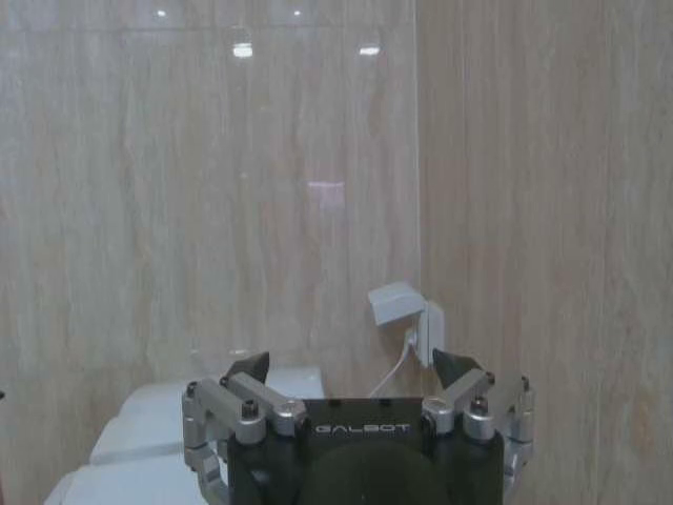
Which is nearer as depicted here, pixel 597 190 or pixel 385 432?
pixel 385 432

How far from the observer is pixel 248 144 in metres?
0.737

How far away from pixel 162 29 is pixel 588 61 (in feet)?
2.502

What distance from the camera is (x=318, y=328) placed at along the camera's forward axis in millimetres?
764

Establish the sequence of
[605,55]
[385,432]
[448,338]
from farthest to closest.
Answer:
[448,338] > [605,55] > [385,432]

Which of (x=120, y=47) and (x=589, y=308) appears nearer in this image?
(x=589, y=308)

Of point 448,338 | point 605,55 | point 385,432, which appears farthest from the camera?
point 448,338

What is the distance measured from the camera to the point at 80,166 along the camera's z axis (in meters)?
0.704

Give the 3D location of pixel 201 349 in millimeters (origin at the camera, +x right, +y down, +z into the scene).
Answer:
(-306, 155, 749)

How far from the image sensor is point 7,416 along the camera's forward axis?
0.723 meters

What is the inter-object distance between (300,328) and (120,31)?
60.4 cm

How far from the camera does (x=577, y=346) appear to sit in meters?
0.343

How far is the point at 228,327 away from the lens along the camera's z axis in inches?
29.52

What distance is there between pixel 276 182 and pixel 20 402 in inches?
25.62

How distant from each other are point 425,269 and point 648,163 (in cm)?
45.8

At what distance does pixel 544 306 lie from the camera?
38.8cm

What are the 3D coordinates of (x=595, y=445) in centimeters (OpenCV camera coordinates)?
(24.7, 13.8, 32.5)

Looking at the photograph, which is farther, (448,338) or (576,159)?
(448,338)

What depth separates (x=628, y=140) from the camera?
29.3cm

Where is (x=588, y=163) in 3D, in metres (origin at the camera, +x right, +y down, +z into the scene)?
(0.241, -0.067, 0.328)

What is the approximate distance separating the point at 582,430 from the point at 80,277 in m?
0.886

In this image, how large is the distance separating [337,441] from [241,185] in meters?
0.672

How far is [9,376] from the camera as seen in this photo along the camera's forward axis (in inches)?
28.00
